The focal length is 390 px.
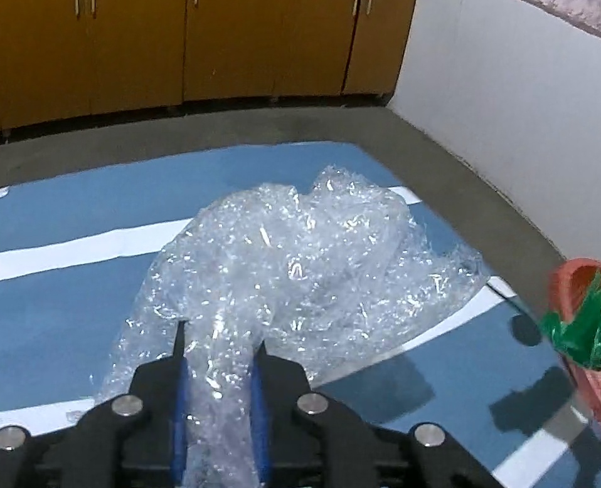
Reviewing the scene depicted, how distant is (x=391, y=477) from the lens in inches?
2.63

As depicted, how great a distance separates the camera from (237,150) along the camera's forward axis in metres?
0.384

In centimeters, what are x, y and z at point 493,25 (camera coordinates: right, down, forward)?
(89.8, -91.8, 133.7)

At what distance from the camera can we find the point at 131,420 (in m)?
0.064

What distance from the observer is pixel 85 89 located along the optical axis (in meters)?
1.206

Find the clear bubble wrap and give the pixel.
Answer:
[302, 254]

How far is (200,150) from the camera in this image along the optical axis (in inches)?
52.81

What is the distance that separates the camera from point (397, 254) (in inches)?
5.50

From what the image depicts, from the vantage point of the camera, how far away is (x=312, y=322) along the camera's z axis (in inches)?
4.76

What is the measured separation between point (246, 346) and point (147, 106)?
1.544 meters

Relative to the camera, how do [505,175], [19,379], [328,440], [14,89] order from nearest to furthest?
[328,440]
[19,379]
[14,89]
[505,175]

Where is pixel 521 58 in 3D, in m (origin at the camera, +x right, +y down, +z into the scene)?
(0.967, -0.743, 1.286)

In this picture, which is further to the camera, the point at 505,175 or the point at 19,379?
the point at 505,175

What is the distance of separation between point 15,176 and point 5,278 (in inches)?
45.10

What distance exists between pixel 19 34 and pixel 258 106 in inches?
43.36

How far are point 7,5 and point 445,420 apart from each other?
152.1cm

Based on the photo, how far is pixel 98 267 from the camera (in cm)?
23.5
